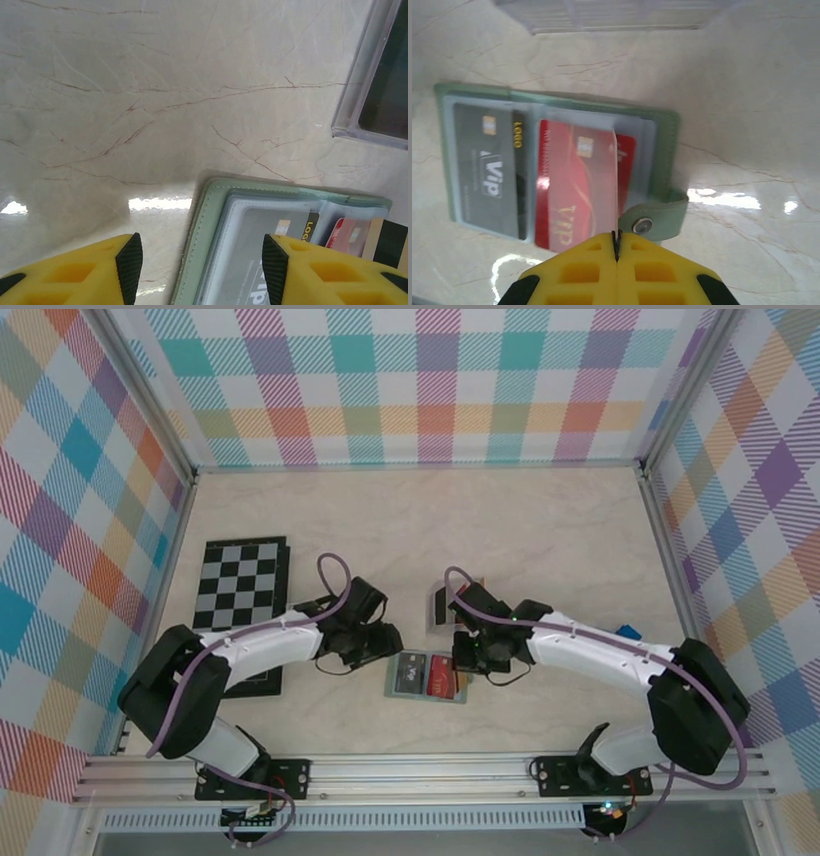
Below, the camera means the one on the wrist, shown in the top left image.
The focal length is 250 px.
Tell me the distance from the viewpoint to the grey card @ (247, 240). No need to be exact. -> About 12 centimeters
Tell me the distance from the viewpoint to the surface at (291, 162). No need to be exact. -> About 13 centimeters
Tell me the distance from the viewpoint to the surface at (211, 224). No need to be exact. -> About 12 centimeters
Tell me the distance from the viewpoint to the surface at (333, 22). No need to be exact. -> About 12 centimeters
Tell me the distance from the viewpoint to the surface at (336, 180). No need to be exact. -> About 15 centimeters
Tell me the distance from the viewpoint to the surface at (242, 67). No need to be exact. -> About 10 centimeters
